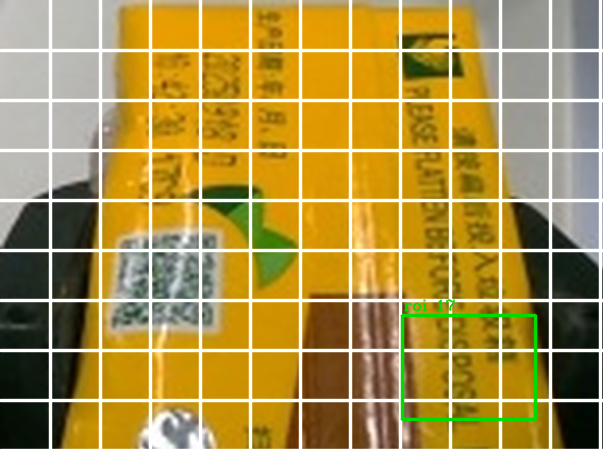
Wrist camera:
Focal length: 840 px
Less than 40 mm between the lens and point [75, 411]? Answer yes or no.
no

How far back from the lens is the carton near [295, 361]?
About 80 mm from the camera.

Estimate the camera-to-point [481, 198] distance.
That's 91 mm.

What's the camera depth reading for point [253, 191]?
About 89 mm.

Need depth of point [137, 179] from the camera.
Its depth is about 89 mm.

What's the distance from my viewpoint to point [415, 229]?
Somewhere near 89 mm.

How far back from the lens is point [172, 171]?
Roughly 90 mm from the viewpoint.

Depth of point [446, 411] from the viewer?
I'd estimate 78 mm.

